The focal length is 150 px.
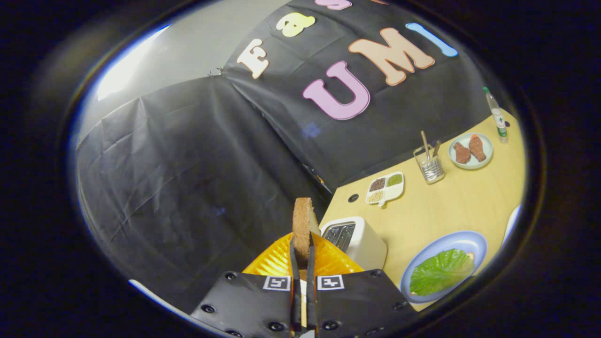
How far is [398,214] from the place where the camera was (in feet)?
1.37

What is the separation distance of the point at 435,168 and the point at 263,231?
29.88 inches

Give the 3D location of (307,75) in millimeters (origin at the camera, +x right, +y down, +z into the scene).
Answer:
(9, -617, 663)

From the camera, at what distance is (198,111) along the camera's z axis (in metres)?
0.63

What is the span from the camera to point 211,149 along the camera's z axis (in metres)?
0.63

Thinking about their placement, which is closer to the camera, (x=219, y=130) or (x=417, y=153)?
(x=417, y=153)

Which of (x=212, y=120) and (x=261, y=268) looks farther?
(x=212, y=120)

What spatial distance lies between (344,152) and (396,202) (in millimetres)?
498

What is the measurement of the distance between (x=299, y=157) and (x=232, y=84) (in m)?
0.80

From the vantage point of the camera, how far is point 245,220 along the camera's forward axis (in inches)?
24.60

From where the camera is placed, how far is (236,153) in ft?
2.33

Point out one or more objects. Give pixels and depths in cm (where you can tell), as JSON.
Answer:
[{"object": "slim bottle", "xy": [497, 115]}, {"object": "small divided dish", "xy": [386, 188], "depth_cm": 55.5}, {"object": "round plate", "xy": [471, 151]}, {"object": "leafy greens", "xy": [440, 272]}, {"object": "toaster", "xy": [358, 240], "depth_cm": 23.9}, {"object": "table", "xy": [450, 206]}]

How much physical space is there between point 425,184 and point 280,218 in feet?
2.17

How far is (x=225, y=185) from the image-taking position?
62.7 centimetres

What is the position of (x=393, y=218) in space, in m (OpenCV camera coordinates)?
(0.283, 0.162, 0.417)

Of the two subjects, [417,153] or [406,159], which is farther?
[406,159]

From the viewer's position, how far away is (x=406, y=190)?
0.47 metres

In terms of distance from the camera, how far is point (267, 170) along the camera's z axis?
794 mm
